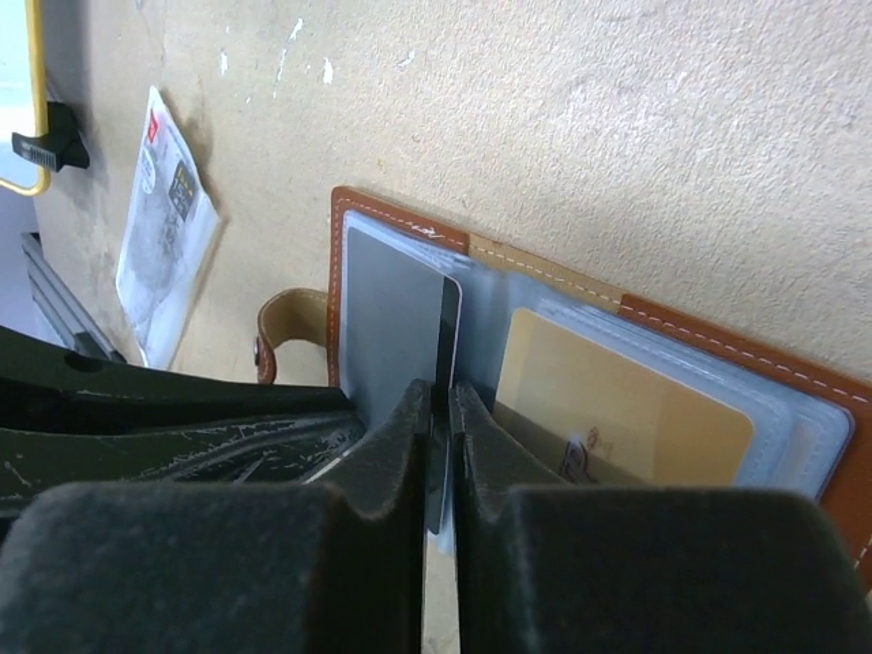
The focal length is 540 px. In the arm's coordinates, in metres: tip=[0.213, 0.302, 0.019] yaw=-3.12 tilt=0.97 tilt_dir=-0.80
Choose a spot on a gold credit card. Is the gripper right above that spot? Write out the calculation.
Gold credit card: at (574, 398)
Where the gripper would land: (463, 383)
Gap right in the image ~ 0.041 m
Gap up in the image ~ 0.008 m (as if seen from straight overhead; perspective puts the point's pixel below the landing spot)
Image right, in the arm's axes = (cos(yaw), sin(yaw)) = (cos(-3.12), sin(-3.12)) = (-1.000, -0.022)
Image up, in the arm's axes = (-sin(yaw), cos(yaw)) = (0.022, -1.000)
Move = gap right * image right + gap up * image up = 0.041 * (-1.000, -0.022) + 0.008 * (0.022, -1.000) = (-0.041, -0.009) m
Target = tip + move = (0.213, 0.302) + (-0.041, -0.009) = (0.172, 0.293) m
Distance to move = sqrt((-0.041)**2 + (-0.009)**2) = 0.042 m
Lined up (within 0.02 m)? 0.042 >= 0.02, so no
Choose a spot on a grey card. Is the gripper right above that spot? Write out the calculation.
Grey card: at (401, 305)
Where the gripper would land: (463, 383)
Gap right in the image ~ -0.017 m
Gap up in the image ~ 0.022 m
Image right, in the arm's axes = (cos(yaw), sin(yaw)) = (cos(-3.12), sin(-3.12)) = (-1.000, -0.022)
Image up, in the arm's axes = (-sin(yaw), cos(yaw)) = (0.022, -1.000)
Move = gap right * image right + gap up * image up = -0.017 * (-1.000, -0.022) + 0.022 * (0.022, -1.000) = (0.017, -0.022) m
Target = tip + move = (0.213, 0.302) + (0.017, -0.022) = (0.230, 0.280) m
Distance to move = sqrt(0.017**2 + (-0.022)**2) = 0.028 m
Lined up (within 0.02 m)? 0.028 >= 0.02, so no
